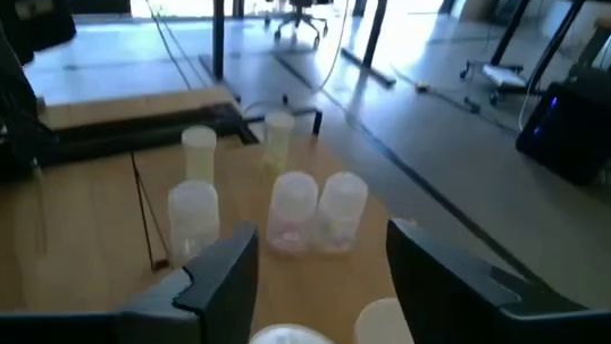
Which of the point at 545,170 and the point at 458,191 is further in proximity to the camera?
the point at 545,170

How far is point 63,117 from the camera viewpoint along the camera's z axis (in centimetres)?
61.3

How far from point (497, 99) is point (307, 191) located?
11.222ft

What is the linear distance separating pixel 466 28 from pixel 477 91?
201.9 cm

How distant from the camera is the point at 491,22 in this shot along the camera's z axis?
199.46 inches

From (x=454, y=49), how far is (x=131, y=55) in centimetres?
332.2

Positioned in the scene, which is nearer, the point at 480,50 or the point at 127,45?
the point at 127,45

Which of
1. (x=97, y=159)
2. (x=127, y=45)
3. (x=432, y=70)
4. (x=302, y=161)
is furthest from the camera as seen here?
(x=432, y=70)

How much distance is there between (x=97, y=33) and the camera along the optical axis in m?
3.054

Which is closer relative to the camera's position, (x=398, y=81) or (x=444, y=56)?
(x=398, y=81)

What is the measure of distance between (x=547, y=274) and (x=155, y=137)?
72.54 inches

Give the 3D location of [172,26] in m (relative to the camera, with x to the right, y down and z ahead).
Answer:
(-1.259, -1.371, 3.406)

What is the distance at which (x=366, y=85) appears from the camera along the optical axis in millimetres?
3074

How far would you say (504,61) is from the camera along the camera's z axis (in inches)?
143.43

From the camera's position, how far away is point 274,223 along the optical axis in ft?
0.911

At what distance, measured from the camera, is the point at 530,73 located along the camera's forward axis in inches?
136.47

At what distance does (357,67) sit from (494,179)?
162.8cm

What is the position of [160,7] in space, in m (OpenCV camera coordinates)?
(-1.324, -1.505, 3.292)

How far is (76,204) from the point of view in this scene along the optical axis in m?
0.481

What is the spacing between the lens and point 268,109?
2.524 meters

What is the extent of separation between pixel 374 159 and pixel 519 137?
3.838 ft

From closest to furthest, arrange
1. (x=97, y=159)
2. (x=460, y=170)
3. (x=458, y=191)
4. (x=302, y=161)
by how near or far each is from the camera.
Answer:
(x=302, y=161), (x=97, y=159), (x=458, y=191), (x=460, y=170)

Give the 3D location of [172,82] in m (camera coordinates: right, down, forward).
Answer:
(-0.955, -0.642, 2.593)
